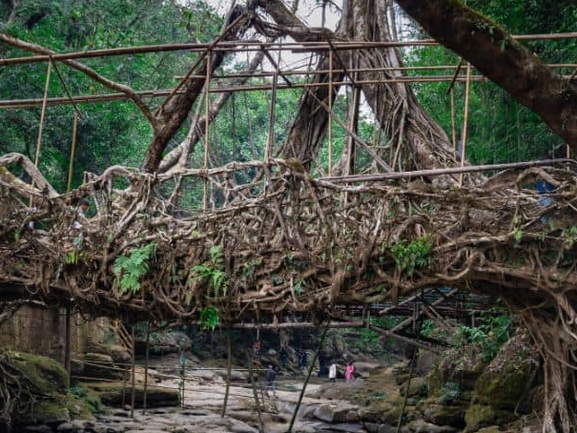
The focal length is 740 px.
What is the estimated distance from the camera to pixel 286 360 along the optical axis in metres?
31.4

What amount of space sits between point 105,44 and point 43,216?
6677mm

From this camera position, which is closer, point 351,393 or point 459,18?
point 459,18

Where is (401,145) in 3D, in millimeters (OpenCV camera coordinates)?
(1694, -1073, 11286)

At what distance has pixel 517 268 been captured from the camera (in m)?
8.19

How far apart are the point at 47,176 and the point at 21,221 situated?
11433mm

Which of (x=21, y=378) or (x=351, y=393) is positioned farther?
(x=351, y=393)

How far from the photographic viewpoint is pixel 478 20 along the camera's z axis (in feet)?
19.5

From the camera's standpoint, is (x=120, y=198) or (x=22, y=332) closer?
(x=120, y=198)

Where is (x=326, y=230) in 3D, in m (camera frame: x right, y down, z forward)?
(0.43, 0.16, 8.52)

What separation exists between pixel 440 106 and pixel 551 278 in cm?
962

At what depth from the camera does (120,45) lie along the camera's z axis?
16.9 m

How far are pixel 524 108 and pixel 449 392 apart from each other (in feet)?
17.6

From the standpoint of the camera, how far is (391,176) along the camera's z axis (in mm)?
8160

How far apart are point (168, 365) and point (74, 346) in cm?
680

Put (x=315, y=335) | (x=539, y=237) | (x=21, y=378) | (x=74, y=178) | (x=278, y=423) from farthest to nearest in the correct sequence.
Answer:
1. (x=315, y=335)
2. (x=74, y=178)
3. (x=278, y=423)
4. (x=21, y=378)
5. (x=539, y=237)

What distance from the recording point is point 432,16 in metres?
5.77

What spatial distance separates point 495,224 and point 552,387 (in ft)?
6.74

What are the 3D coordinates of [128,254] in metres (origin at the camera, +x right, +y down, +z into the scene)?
(-2.00, 0.47, 9.14)

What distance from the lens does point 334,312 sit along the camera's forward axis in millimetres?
9329

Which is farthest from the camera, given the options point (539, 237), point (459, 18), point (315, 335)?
point (315, 335)

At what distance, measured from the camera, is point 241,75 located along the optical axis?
10521 mm

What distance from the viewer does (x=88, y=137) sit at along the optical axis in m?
18.8
